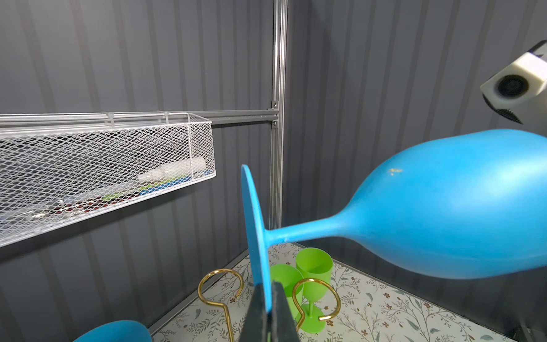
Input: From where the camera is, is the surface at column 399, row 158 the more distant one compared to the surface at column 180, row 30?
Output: nope
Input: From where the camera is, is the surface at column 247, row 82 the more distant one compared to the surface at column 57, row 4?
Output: yep
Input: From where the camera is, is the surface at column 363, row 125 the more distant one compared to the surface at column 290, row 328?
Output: yep
